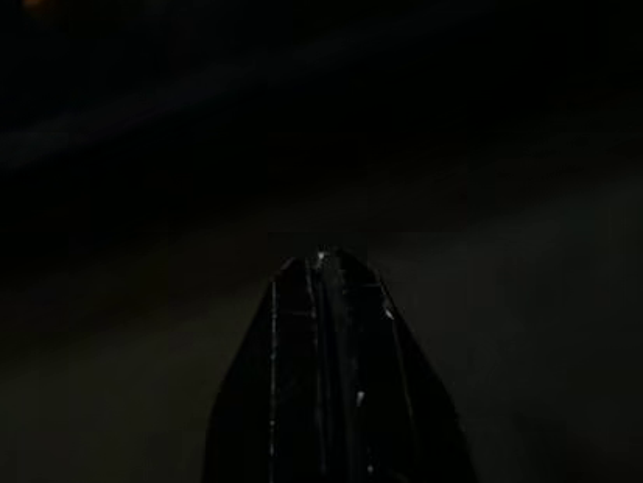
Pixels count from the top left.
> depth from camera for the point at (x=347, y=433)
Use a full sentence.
The distance from the camera to the point at (x=347, y=433) is 2.9 inches.
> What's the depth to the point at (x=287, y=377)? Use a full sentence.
Measured from the camera, the point at (x=287, y=377) is 3.1 inches away.
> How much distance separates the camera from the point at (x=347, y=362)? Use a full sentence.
The point at (x=347, y=362) sits 3.1 inches from the camera.
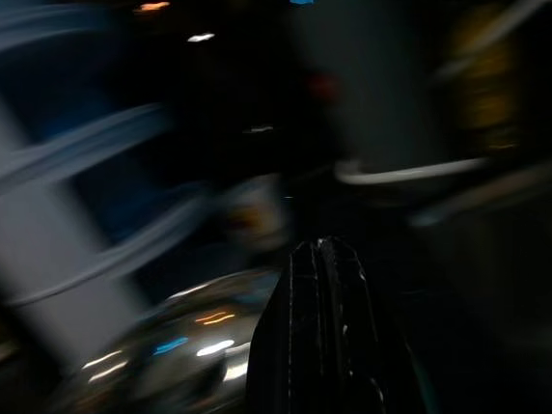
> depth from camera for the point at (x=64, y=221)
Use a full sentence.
The distance from the camera to the point at (x=64, y=221) is 13.8 inches.
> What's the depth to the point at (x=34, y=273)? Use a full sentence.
Measured from the camera, the point at (x=34, y=273) is 14.5 inches away.
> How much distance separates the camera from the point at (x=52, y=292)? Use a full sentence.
The point at (x=52, y=292) sits 14.7 inches from the camera.
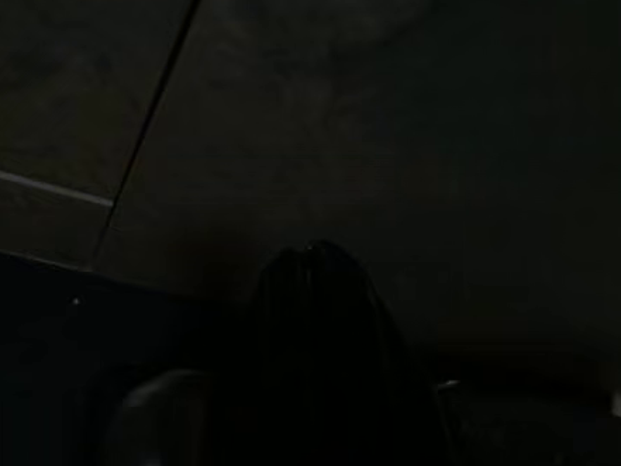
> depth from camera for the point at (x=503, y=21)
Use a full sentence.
The distance from the camera to the point at (x=503, y=21) is 8.0 inches.
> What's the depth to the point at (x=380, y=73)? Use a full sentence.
Measured from the camera, the point at (x=380, y=73) is 9.3 inches away.
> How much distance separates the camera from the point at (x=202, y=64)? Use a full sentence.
The point at (x=202, y=64) sits 9.4 inches from the camera.
